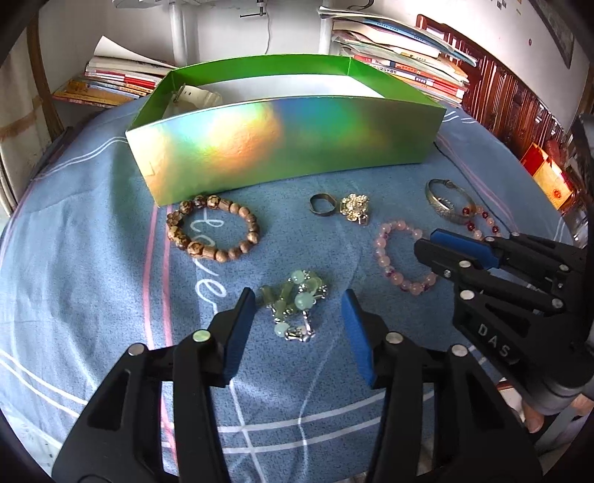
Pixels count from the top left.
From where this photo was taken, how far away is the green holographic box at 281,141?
6.0 in
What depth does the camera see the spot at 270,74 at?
10.5 in
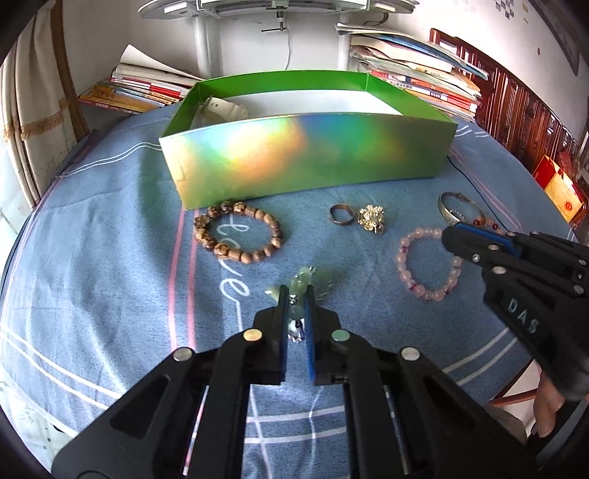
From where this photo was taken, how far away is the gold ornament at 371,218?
6.6 in
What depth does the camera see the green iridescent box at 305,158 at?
6.7 in
